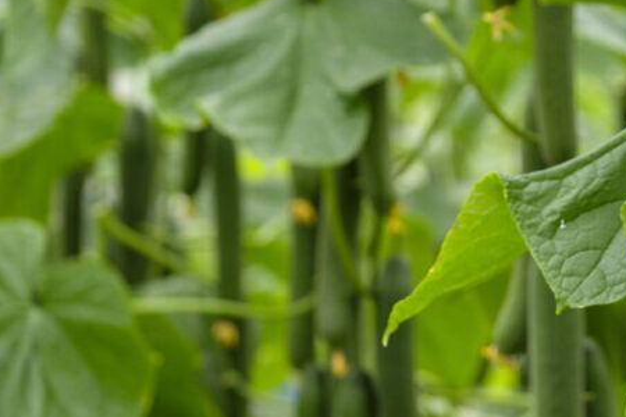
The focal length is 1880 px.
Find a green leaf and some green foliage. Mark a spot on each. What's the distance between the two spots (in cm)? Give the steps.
Green leaf: pixel (607, 189), depth ~ 84.9 cm
Green foliage: pixel (294, 71), depth ~ 130.7 cm
Gap across the image ~ 22.3 cm
Depth gap = 130.7 - 84.9 = 45.8 cm
Distance = sqrt(gap across the image**2 + depth gap**2) = sqrt(22.3**2 + 45.8**2) = 50.9 cm
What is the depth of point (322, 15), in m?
1.308
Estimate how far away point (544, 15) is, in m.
1.070
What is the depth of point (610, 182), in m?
0.850
